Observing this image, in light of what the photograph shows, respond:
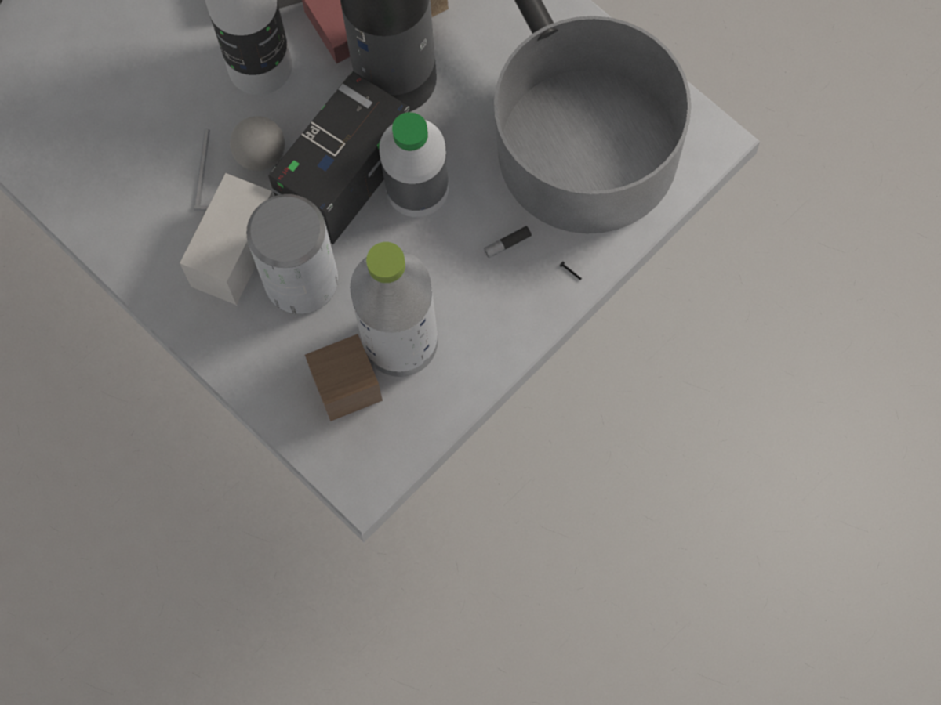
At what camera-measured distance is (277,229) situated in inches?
59.66

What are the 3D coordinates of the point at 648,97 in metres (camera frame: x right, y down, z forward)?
(0.163, -0.234, 1.676)

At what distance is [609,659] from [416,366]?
83.3 centimetres

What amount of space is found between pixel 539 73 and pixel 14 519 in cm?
107.4

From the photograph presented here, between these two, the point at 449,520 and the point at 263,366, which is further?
the point at 449,520

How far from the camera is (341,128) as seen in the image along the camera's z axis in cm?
159.6

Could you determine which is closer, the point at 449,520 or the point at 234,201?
the point at 234,201

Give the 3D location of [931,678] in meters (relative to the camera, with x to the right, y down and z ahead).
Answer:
(0.575, 0.408, 2.280)

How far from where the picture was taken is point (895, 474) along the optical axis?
2364 millimetres

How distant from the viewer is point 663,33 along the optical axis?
2.574m

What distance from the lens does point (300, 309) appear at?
1.604 meters

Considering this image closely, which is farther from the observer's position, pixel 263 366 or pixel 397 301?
pixel 263 366

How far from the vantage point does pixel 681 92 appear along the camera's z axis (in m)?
1.596

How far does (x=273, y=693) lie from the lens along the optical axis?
7.525 ft

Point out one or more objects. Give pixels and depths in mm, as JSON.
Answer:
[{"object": "cube", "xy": [344, 377], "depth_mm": 1550}, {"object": "box", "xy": [339, 153], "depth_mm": 1588}]

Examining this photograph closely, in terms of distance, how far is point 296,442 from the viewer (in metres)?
1.584

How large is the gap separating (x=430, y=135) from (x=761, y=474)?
3.189ft

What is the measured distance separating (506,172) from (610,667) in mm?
881
